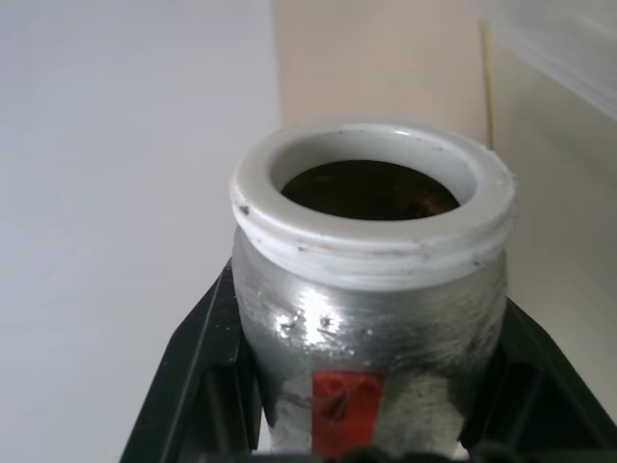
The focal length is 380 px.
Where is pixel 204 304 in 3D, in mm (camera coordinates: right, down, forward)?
(-19, 13, 68)

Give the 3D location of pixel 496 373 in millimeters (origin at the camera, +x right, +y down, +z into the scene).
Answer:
(31, 24, 63)

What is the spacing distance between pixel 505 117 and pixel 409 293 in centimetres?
15.4

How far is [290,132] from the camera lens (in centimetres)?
6.4

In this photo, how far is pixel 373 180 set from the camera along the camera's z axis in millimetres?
69

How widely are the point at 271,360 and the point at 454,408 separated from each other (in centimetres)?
3.1

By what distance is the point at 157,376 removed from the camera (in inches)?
2.25

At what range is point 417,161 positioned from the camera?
2.55 inches

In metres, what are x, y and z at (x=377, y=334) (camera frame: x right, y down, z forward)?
(0.010, 0.014, 0.053)

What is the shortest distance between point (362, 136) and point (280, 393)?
0.04m

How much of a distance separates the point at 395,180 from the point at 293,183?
0.02 m

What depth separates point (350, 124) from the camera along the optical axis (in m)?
0.06

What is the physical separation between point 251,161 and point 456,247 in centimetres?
3.3

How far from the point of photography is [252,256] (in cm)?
5.8

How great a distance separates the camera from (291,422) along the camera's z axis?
6.4 centimetres

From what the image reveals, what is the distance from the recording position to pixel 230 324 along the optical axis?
0.06 meters

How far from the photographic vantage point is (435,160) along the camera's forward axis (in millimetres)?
63
